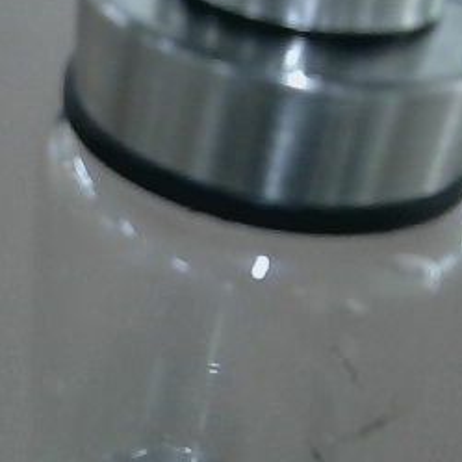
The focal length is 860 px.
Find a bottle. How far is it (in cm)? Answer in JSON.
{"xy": [260, 223], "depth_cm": 8.8}
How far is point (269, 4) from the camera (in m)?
0.085
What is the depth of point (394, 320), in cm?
31.2
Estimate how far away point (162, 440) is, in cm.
25.2
